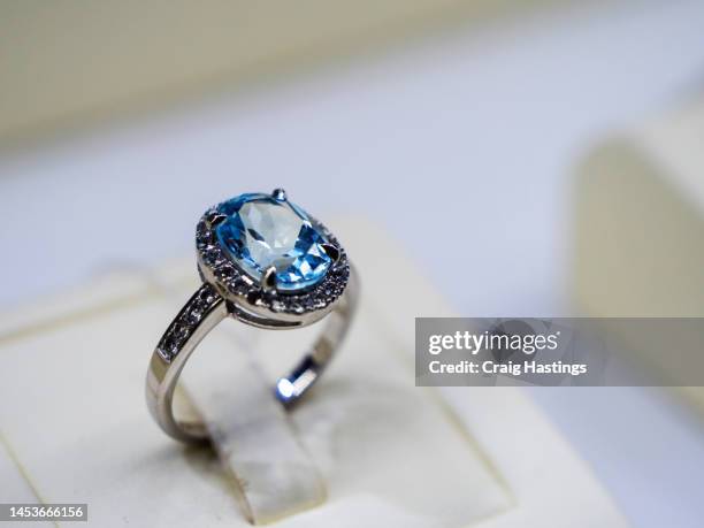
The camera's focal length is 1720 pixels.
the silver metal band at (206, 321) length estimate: 19 mm
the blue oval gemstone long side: 11 mm
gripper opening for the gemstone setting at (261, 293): 12 mm
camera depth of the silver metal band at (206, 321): 147 mm
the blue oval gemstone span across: 7 mm
